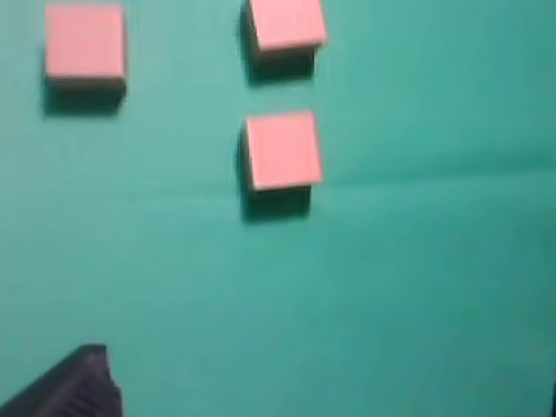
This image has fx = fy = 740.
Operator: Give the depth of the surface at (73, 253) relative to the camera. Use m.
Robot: About 0.328 m from the camera.
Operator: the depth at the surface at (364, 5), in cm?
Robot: 35.6 cm or so.
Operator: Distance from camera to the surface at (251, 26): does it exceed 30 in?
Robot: No
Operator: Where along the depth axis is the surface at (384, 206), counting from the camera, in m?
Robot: The camera is 0.346 m from the surface at (384, 206).
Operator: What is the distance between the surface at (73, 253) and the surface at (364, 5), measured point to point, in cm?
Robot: 17.7 cm or so.
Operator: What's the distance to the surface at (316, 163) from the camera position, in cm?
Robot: 31.5 cm.
